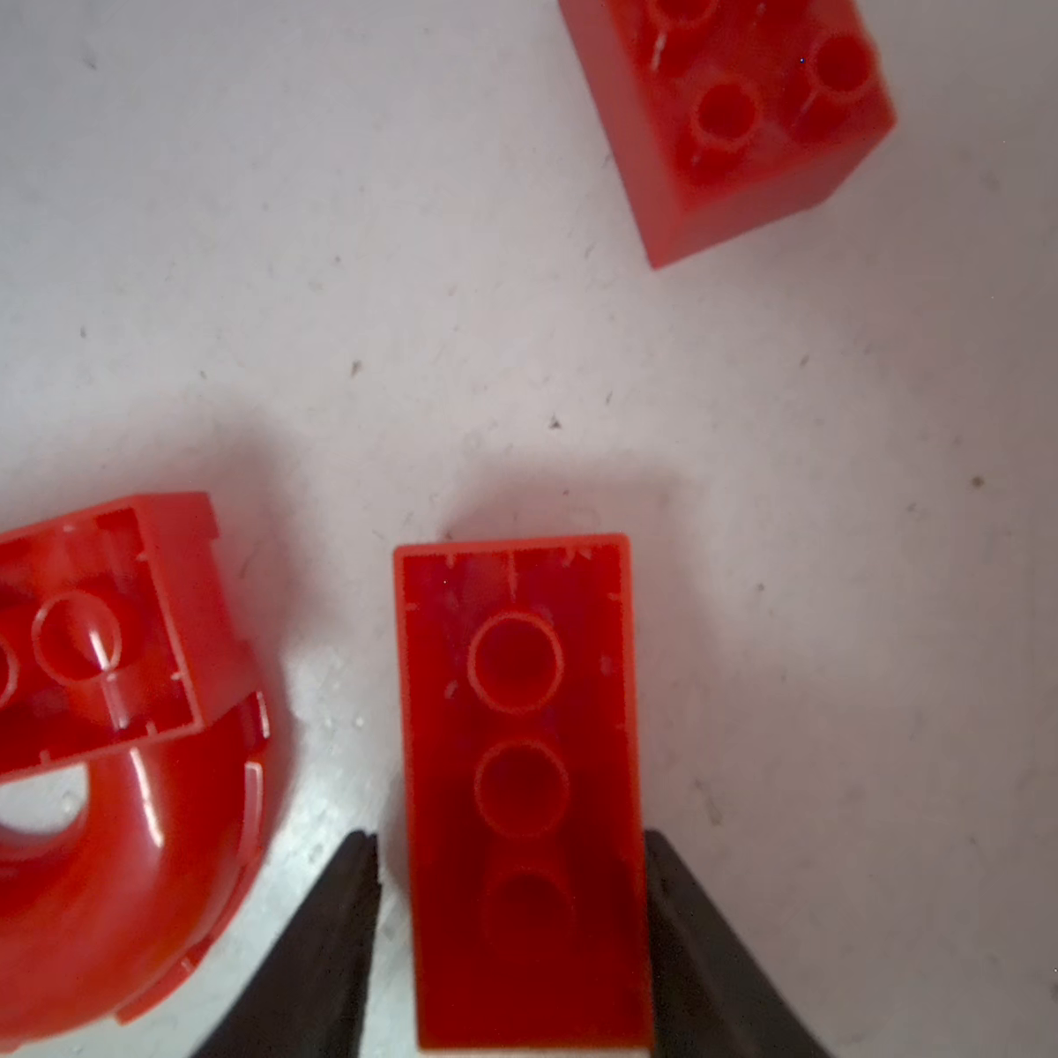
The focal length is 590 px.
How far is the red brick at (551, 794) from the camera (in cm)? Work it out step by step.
Physical span ≈ 3.2 cm
Edges: (407, 801), (637, 790)
Span in the image = √((637 - 407)² + (801 - 790)²) = 230 px
Depth = focal length × physical span / span in the image = 590 × 3.2 / 230 = 8.2 cm
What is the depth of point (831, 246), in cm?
10.1
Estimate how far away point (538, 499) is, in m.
0.103
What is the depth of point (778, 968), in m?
0.102
